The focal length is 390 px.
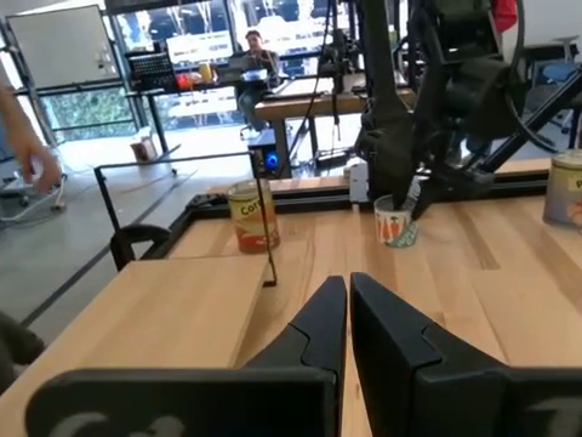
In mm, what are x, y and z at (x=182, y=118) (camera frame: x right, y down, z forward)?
(-1050, -970, 3864)

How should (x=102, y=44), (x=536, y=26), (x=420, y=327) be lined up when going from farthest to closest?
(x=102, y=44) > (x=536, y=26) > (x=420, y=327)

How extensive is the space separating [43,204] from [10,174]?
63.7 centimetres

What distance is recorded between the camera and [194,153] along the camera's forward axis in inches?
149.38

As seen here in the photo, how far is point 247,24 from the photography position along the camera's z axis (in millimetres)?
3537

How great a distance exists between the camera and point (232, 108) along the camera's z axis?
3.778 m

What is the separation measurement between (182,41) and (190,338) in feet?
12.528

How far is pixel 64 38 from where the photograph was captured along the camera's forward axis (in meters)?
3.841

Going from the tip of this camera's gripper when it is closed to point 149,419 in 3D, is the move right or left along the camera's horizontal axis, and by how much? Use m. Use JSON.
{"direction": "left", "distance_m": 0.028}

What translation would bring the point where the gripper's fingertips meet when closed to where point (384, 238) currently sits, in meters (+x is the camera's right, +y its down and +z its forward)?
(0.124, 0.009, 0.466)

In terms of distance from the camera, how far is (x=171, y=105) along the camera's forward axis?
12.585 ft

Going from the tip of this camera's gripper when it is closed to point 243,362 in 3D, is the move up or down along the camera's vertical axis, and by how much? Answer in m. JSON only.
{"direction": "down", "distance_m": 0.128}

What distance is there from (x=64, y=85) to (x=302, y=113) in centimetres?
325.4

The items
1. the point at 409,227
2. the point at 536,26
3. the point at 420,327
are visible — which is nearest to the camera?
the point at 420,327

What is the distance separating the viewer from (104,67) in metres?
3.904

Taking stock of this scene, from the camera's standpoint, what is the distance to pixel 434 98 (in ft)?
1.454

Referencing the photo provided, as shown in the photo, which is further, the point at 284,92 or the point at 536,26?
the point at 536,26

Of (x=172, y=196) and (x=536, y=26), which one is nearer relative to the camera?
(x=172, y=196)

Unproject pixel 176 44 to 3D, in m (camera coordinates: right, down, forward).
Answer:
(-1.055, -1.605, 3.669)

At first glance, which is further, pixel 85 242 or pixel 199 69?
pixel 199 69

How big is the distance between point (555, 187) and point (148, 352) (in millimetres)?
560

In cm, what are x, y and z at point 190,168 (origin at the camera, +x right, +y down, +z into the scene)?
(-94.6, -47.7, 377.6)

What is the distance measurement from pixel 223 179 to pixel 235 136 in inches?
24.49

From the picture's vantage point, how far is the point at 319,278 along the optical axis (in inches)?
20.63

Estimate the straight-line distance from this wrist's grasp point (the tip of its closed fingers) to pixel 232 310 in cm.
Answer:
32.2

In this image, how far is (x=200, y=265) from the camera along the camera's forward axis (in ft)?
1.662

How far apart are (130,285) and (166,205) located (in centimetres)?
268.0
